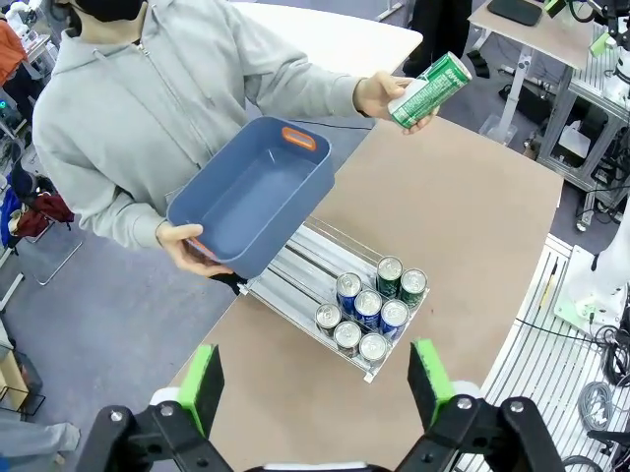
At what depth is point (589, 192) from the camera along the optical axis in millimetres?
1658

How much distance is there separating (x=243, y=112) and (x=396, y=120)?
377 millimetres

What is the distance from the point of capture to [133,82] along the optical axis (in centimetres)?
52.4

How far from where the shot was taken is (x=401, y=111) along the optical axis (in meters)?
0.505

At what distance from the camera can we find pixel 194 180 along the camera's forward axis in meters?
0.633

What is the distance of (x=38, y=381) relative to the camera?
1.635 m

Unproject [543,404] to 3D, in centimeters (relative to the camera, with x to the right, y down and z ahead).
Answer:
(59.9, 43.8, 72.3)

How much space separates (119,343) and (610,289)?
222.3cm

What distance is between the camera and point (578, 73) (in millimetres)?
1262

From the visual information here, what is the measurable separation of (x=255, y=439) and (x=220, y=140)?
0.652 m

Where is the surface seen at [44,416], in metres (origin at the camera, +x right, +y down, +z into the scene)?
(-1.721, 1.129, 1.553)

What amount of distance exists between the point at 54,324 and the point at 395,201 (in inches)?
89.40

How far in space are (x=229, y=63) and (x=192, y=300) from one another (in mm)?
1464

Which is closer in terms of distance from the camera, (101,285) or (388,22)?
(101,285)

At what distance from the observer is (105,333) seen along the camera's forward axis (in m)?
1.793

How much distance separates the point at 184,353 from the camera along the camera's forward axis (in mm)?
1696

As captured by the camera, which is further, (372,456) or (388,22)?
(388,22)

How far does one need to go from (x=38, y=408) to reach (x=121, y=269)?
44.99 inches

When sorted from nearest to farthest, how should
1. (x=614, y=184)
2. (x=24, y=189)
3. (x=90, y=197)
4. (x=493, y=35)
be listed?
(x=90, y=197) → (x=614, y=184) → (x=24, y=189) → (x=493, y=35)

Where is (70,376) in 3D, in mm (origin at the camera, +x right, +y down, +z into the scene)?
(-1504, 843, 1678)

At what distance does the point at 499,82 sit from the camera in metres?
2.357

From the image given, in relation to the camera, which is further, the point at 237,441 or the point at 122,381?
the point at 122,381

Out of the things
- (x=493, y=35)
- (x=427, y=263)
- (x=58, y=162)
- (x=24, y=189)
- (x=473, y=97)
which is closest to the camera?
(x=58, y=162)
